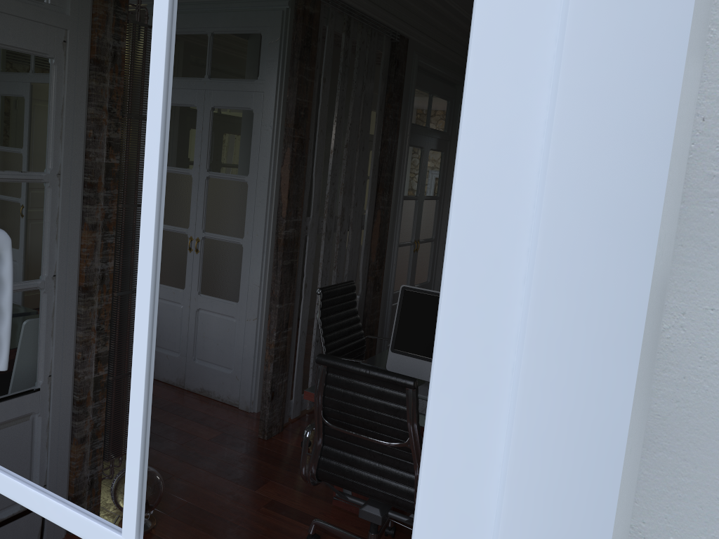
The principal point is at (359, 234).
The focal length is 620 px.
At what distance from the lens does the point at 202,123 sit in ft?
14.3

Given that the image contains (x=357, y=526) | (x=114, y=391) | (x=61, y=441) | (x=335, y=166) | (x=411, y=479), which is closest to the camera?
(x=411, y=479)

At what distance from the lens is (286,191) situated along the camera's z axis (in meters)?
3.73

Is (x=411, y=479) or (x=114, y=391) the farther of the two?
(x=114, y=391)

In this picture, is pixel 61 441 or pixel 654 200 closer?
pixel 654 200

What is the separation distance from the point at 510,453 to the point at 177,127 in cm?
447

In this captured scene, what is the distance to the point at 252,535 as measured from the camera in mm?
2917

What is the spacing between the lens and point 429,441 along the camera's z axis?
1.27ft

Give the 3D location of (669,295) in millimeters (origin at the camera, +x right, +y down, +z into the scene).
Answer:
(213, 42, 428)

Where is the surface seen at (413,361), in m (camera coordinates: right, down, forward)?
(0.26, 0.60, 2.92)

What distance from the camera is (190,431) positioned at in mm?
3914

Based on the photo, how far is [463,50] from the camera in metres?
5.69

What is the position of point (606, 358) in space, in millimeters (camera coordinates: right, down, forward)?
(128, 64, 322)

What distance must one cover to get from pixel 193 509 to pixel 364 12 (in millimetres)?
3175

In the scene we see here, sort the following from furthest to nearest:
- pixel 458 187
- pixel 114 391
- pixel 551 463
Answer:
1. pixel 114 391
2. pixel 458 187
3. pixel 551 463

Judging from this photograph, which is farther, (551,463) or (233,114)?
(233,114)

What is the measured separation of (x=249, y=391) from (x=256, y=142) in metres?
1.71

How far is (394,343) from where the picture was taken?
2.98 m

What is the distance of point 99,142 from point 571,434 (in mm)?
2636

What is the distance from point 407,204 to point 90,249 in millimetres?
3216

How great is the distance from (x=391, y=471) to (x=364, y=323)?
255 cm

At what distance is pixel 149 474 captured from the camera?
9.28ft

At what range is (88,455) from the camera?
2.80 meters
